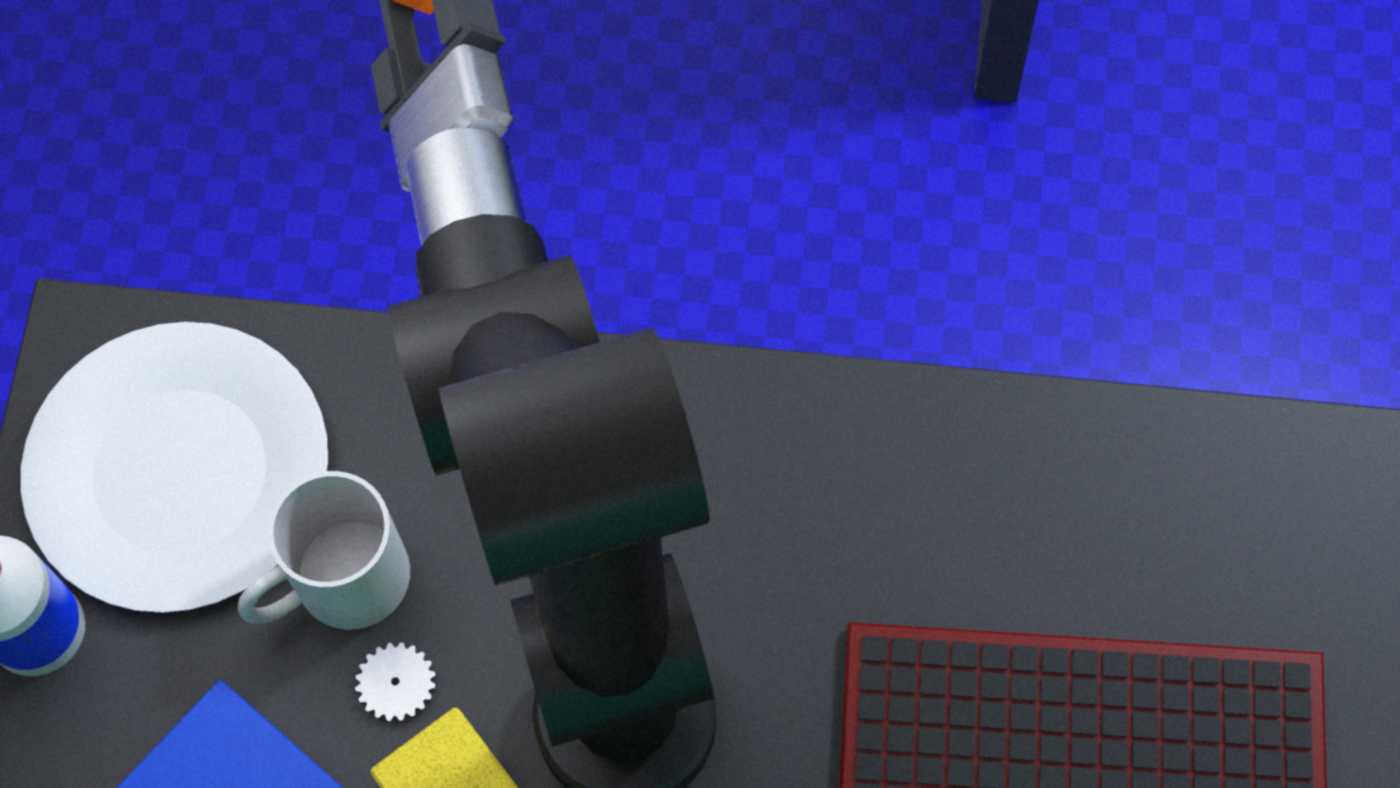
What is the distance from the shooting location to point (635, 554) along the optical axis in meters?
1.055

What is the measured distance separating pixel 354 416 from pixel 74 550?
0.201 meters

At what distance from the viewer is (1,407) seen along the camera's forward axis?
2.370 meters

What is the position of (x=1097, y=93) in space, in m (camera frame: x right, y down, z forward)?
(0.419, -0.317, 2.477)

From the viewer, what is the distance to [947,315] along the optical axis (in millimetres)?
2387

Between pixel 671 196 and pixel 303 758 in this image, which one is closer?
pixel 303 758

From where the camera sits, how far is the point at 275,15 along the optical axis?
2.531 meters

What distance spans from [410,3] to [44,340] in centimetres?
43.9

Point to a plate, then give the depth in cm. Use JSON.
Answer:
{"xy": [169, 464], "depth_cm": 155.6}

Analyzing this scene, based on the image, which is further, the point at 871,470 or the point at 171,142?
the point at 171,142

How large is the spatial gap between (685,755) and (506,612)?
159 millimetres

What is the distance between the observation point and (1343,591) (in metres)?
1.513

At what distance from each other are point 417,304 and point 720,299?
1.262 m

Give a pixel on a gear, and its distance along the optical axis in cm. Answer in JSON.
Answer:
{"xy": [391, 671], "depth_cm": 149.8}

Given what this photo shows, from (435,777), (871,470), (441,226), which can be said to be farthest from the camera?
(871,470)

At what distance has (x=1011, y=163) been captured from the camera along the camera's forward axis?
8.033 feet

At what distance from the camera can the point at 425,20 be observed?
99.40 inches

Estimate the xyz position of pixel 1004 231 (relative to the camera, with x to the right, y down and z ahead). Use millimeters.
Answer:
(314, -168, 2420)

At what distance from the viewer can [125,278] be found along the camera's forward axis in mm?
2420
